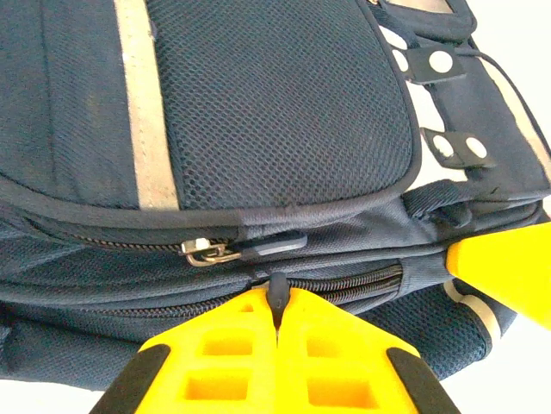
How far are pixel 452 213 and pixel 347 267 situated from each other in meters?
0.060

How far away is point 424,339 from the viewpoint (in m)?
0.163

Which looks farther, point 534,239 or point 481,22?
point 481,22

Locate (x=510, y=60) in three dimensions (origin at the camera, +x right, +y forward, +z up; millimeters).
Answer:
(301, 423, 183)

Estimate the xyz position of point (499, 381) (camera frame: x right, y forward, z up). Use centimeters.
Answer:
(18.9, 28.0, -14.8)

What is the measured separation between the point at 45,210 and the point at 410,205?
0.134 m

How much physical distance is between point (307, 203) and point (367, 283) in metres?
0.054

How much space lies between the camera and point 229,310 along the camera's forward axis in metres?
0.079

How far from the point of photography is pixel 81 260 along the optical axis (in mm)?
103

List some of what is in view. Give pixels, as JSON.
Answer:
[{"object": "silver zip slider", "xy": [205, 252]}]

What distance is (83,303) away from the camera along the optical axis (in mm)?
103

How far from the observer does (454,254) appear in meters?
0.142

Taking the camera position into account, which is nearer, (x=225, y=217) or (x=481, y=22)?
(x=225, y=217)

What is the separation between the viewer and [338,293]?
0.132m

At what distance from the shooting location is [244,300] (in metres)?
0.084

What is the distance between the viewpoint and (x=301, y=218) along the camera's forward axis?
10.7 cm

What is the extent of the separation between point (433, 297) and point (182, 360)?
0.492ft

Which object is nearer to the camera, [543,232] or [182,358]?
[182,358]
